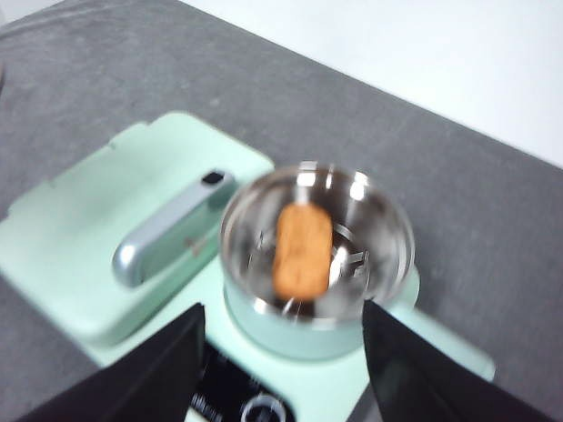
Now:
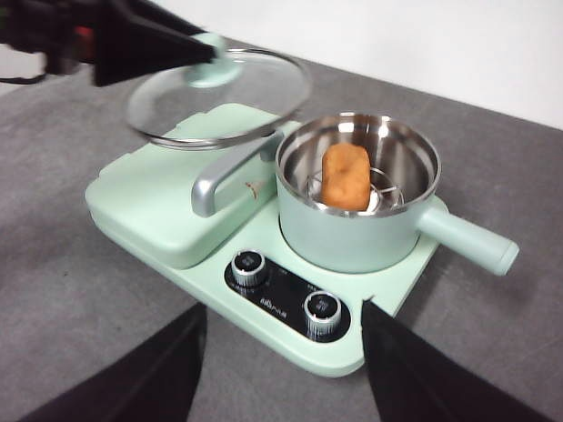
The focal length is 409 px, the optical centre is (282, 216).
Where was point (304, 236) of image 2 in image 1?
[247, 324]
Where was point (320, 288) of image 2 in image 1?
[263, 388]
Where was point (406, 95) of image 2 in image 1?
[386, 104]
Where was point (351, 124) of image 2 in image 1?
[313, 177]
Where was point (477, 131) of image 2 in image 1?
[459, 158]
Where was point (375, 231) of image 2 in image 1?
[329, 337]
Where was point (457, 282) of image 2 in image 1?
hidden
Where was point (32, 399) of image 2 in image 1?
out of view
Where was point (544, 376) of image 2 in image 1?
out of view
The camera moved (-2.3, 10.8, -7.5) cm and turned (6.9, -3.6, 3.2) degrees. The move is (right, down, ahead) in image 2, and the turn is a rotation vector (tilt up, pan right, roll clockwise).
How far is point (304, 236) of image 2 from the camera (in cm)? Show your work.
Match in image 1: (247, 324)
Lens distortion: small
Corrected for the turn = (247, 324) rotated by (-6.9, 3.6, -3.2) degrees = (280, 379)
Disparity in y = 379 − 236 = 143 px
Pixels from centre = 379 − 216 = 163 px
Depth = (focal length × move down − pixels from centre × move ahead) ÷ disparity = (409 × 10.8 − 163 × (-7.5)) ÷ 143 = (4417.2 − (-1222.5)) ÷ 143 = 5639.7 ÷ 143 = 39.4 cm
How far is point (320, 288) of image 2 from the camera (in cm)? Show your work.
Match in image 1: (263, 388)
Lens distortion: small
Corrected for the turn = (263, 388) rotated by (-6.9, 3.6, -3.2) degrees = (300, 449)
Disparity in y = 449 − 288 = 161 px
Pixels from centre = 449 − 216 = 233 px
Depth = (focal length × move down − pixels from centre × move ahead) ÷ disparity = (409 × 10.8 − 233 × (-7.5)) ÷ 161 = (4417.2 − (-1747.5)) ÷ 161 = 6164.7 ÷ 161 = 38.3 cm
